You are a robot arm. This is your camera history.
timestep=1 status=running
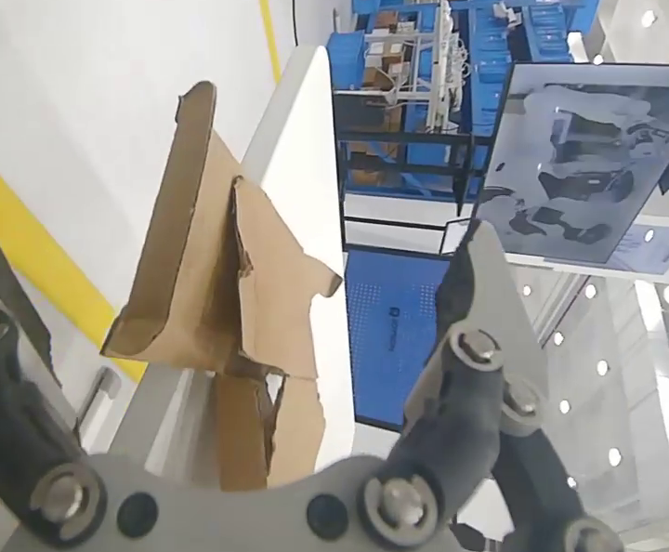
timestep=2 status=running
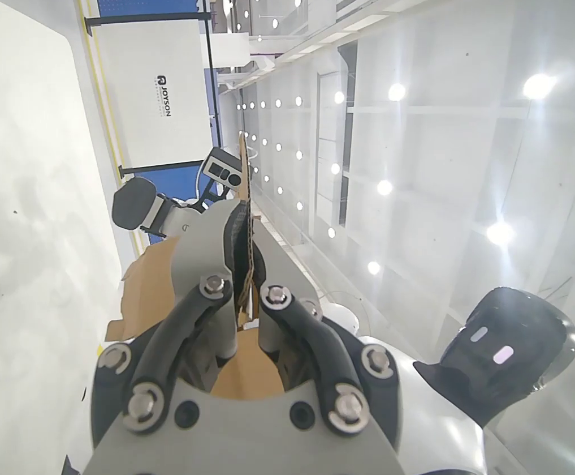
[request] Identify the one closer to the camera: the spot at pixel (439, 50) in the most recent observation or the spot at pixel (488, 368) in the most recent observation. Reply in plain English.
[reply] Of the spot at pixel (488, 368) in the most recent observation and the spot at pixel (439, 50) in the most recent observation, the one nearer the lens is the spot at pixel (488, 368) in the most recent observation.
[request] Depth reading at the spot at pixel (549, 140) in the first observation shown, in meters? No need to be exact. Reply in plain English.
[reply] The distance from the camera to the spot at pixel (549, 140) in the first observation shown is 2.3 m.
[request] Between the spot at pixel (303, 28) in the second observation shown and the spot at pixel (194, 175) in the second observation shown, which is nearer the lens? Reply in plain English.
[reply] Between the spot at pixel (194, 175) in the second observation shown and the spot at pixel (303, 28) in the second observation shown, the one that comes first in depth is the spot at pixel (194, 175) in the second observation shown.
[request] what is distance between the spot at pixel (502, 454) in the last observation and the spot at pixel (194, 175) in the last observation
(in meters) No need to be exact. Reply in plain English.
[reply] The distance of the spot at pixel (502, 454) in the last observation from the spot at pixel (194, 175) in the last observation is about 6.0 m.
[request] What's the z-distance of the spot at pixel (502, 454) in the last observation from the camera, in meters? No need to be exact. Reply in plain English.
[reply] Looking through the camera, the spot at pixel (502, 454) in the last observation is about 4.2 m away.
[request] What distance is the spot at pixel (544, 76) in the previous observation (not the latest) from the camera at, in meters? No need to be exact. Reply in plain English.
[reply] The distance from the camera to the spot at pixel (544, 76) in the previous observation (not the latest) is 2.0 m.
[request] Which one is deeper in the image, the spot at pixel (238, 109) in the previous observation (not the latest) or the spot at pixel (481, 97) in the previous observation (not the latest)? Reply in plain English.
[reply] Of the spot at pixel (481, 97) in the previous observation (not the latest) and the spot at pixel (238, 109) in the previous observation (not the latest), the one farther from the camera is the spot at pixel (481, 97) in the previous observation (not the latest).
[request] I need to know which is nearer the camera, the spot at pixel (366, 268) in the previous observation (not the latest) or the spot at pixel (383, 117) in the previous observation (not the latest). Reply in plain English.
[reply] Depth-wise, of the spot at pixel (366, 268) in the previous observation (not the latest) and the spot at pixel (383, 117) in the previous observation (not the latest), the nearer is the spot at pixel (383, 117) in the previous observation (not the latest).
